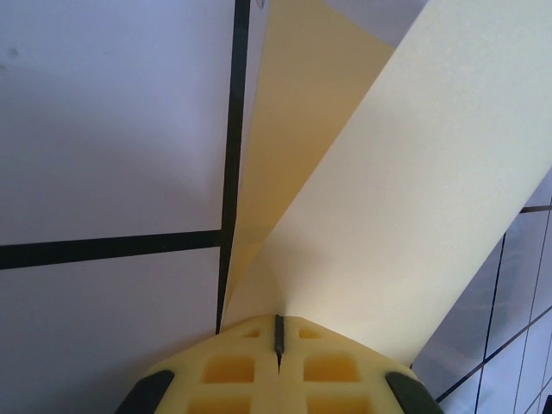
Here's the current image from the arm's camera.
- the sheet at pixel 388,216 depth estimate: 10.8 cm
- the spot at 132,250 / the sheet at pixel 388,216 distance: 7.7 cm
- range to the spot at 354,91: 10.2 cm
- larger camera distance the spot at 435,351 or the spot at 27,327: the spot at 435,351
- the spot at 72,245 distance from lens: 6.1 cm
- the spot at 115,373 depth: 6.9 cm
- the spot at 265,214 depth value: 8.8 cm
